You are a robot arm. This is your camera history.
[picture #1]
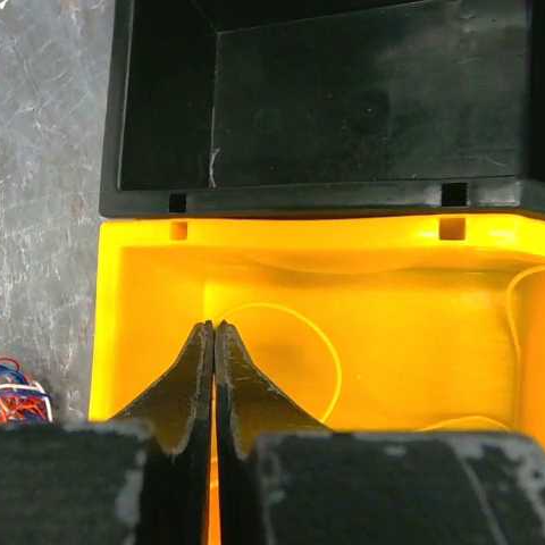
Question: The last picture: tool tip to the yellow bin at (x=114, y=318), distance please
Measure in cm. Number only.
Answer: 5.1

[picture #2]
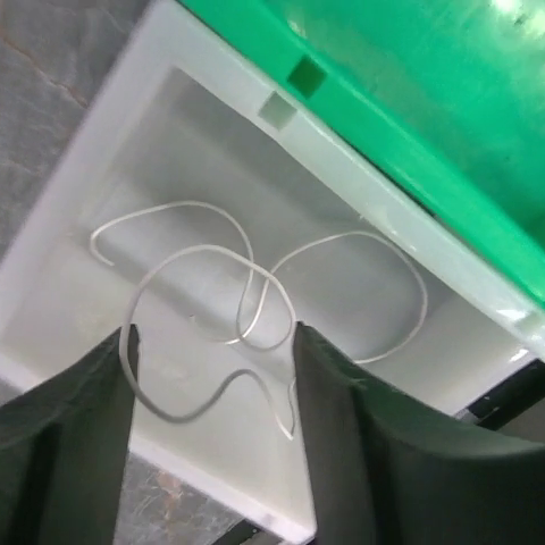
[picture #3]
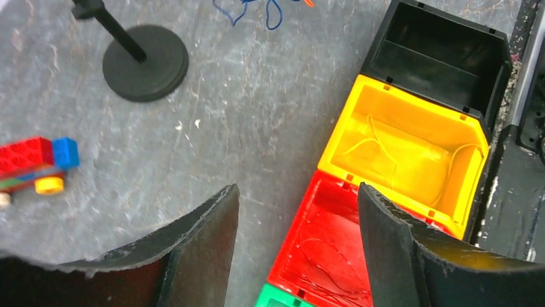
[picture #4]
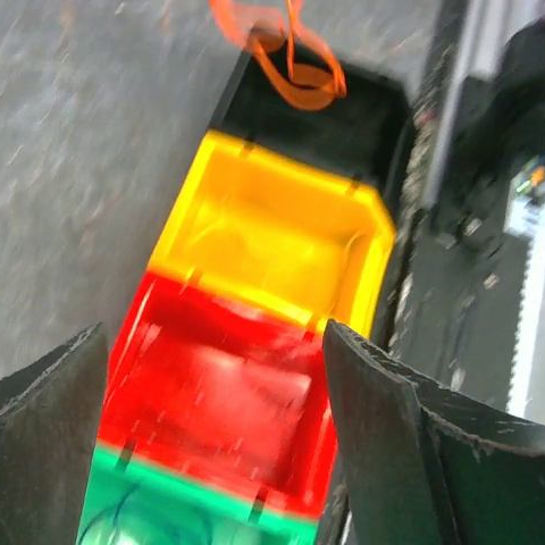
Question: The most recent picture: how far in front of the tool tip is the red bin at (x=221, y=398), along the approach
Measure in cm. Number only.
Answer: 9.6

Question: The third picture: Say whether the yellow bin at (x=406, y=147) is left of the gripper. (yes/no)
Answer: No.

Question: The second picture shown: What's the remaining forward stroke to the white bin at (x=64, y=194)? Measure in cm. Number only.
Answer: 1.3

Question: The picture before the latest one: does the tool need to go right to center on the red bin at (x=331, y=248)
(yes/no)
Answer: Yes.

